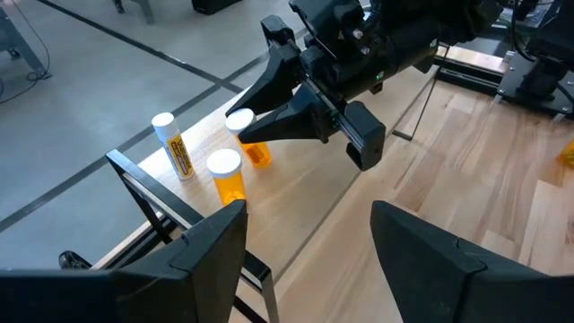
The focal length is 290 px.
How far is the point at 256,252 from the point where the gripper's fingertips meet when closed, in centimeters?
14.9

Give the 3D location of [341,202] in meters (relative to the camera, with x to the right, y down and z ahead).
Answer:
(0.081, 0.059, 0.450)

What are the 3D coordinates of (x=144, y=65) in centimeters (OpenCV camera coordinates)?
(-122.6, -83.4, 245.7)

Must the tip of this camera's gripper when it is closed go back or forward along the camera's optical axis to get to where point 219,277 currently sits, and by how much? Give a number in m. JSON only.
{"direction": "back", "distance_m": 0.036}

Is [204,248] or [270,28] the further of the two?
[270,28]

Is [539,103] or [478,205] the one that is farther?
[539,103]

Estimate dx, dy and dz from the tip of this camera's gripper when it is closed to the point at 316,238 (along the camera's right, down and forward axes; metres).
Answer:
(0.028, 0.086, 0.301)

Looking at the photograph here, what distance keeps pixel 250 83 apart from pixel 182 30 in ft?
4.26

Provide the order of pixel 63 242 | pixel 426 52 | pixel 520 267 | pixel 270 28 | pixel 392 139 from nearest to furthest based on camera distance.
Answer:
pixel 520 267
pixel 426 52
pixel 270 28
pixel 392 139
pixel 63 242

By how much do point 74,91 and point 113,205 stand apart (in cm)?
128.0

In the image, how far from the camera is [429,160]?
50.2 cm

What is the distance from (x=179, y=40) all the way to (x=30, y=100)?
1289 millimetres

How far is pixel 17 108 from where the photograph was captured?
6.891 ft

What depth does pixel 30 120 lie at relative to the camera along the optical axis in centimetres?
199.2

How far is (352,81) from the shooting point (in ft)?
0.88

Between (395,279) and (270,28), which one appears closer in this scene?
(395,279)

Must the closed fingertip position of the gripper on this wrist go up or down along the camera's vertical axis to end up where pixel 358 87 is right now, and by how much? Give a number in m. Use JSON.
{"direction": "up", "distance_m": 0.091}

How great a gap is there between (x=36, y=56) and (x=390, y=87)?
3.13 metres

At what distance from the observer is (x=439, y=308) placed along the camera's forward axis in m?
0.07

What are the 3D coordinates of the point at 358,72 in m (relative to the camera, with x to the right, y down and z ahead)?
(0.063, -0.083, 0.261)

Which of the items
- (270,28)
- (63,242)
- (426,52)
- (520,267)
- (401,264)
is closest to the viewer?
(520,267)

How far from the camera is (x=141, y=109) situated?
2.04 m

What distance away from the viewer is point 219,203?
10.91 inches

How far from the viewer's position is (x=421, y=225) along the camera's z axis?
83mm

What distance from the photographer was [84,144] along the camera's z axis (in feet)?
5.95

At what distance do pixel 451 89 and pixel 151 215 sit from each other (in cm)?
64.7

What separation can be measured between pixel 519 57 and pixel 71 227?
6.112 ft
